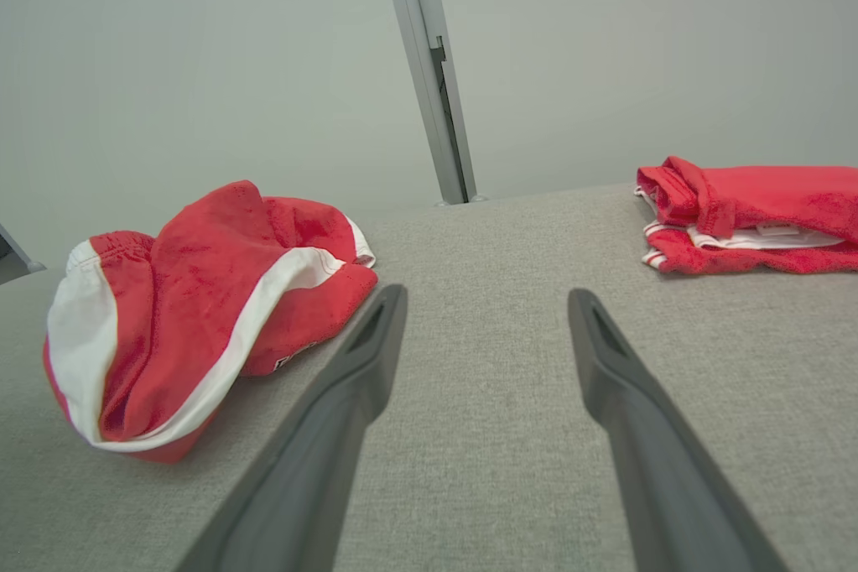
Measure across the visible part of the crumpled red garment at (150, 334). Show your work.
True span ~ 22.4 cm
Edges: (60, 406), (317, 202)
Span in the image = sqrt((317 - 60)**2 + (406 - 202)**2) = 328 px
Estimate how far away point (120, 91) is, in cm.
67.5
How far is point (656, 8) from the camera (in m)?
0.566
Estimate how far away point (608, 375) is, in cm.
8.1
